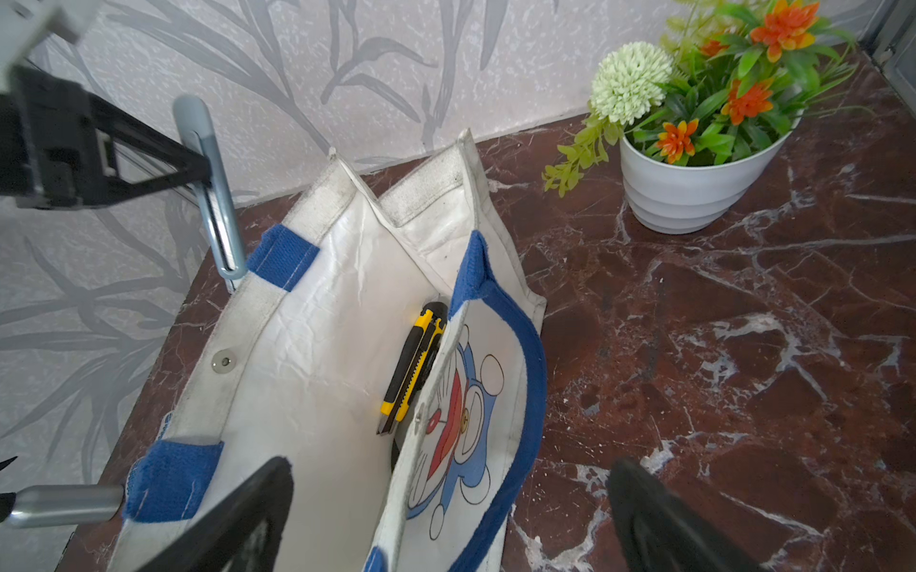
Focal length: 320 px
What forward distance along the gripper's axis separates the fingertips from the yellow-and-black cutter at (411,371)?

23.2 cm.

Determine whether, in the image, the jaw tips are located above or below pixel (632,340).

Below.

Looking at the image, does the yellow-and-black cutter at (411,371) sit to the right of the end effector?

No.

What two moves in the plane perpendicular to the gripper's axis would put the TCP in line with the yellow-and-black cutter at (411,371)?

Left: 4.3 cm, down: 15.9 cm.

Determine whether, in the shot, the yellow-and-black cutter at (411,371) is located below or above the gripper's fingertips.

Above.

